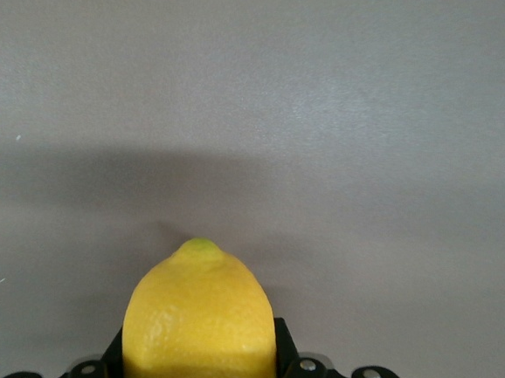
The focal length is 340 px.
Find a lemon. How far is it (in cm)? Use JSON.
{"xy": [199, 340], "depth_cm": 10.7}
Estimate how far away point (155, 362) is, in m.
0.107
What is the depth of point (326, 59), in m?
0.170
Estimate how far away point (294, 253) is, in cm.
19.0
